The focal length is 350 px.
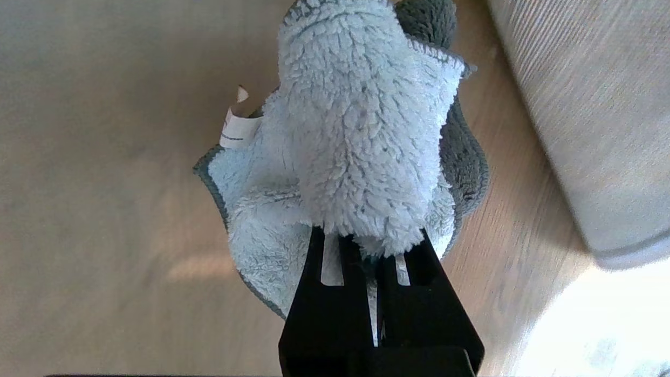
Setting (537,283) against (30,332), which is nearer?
(30,332)

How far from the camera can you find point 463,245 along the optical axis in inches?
14.28

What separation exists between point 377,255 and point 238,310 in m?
0.183

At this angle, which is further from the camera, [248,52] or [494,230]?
[494,230]

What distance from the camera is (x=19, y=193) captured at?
17.8 centimetres

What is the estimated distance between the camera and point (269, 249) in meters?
0.132

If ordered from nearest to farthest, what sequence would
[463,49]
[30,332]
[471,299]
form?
1. [30,332]
2. [463,49]
3. [471,299]

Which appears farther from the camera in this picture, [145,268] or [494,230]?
[494,230]

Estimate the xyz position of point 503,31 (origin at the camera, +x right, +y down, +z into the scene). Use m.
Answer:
(0.137, -0.128, 0.287)

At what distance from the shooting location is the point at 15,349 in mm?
205

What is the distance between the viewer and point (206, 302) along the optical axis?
0.232 meters

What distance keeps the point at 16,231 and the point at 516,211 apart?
1.382ft

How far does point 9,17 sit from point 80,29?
0.026m

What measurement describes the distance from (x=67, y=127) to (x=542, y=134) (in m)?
0.376

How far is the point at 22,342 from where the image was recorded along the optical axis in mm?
204

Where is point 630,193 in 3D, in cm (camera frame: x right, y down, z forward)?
(27.2, 0.5, 32.3)

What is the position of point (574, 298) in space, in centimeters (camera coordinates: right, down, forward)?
(34.1, 15.7, 49.4)

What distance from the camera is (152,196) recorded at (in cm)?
20.1

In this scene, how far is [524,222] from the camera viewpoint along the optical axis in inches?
15.73

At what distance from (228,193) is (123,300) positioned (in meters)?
0.128

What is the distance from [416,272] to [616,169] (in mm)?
324

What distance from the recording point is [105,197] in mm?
191

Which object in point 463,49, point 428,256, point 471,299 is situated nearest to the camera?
point 428,256
